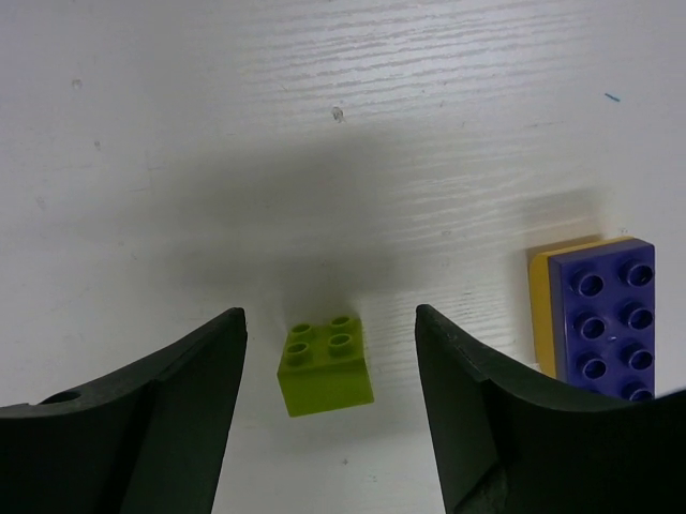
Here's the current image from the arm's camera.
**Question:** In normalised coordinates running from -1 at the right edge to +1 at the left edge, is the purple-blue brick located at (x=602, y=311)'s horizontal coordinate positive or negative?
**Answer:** negative

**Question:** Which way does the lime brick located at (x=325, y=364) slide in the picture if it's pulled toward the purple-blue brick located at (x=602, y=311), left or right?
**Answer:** right

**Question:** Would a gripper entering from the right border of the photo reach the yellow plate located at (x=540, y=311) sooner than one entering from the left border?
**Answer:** yes

